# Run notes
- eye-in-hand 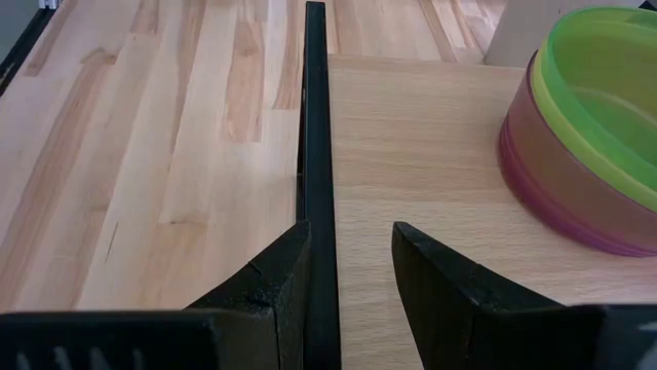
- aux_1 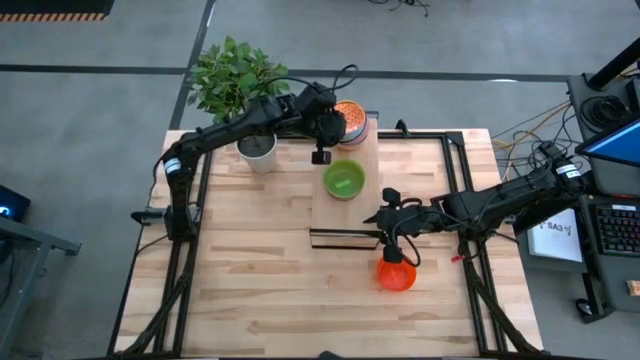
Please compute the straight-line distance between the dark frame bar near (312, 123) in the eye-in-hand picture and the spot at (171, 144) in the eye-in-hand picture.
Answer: 25.7 centimetres
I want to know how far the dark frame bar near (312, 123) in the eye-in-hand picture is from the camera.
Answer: 14.3 centimetres
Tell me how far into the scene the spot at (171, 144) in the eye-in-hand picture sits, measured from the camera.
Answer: 34.7 centimetres
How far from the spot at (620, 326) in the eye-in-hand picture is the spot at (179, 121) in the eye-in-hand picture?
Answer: 39.0 centimetres
